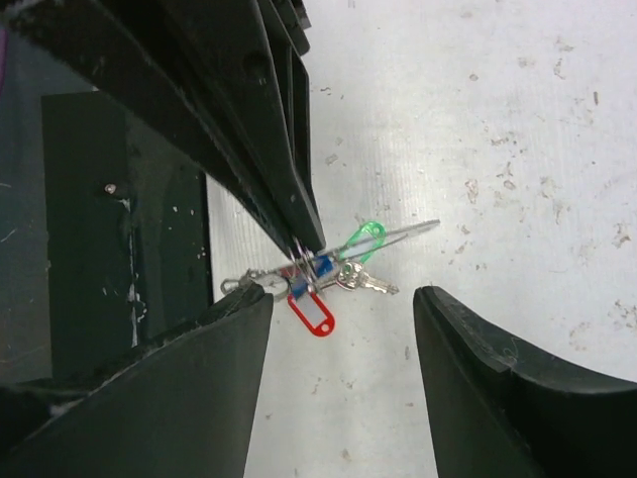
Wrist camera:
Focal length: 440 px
[INFO] depth to the red tag seen at (311,311) (cm): 37
[INFO] camera proximity point (215,319) vs point (470,438): point (470,438)
[INFO] point (129,274) camera depth (cm): 38
[INFO] nearer item, point (112,393) vs point (351,405): point (112,393)
[INFO] sensor-to-point (214,196) distance (cm): 38
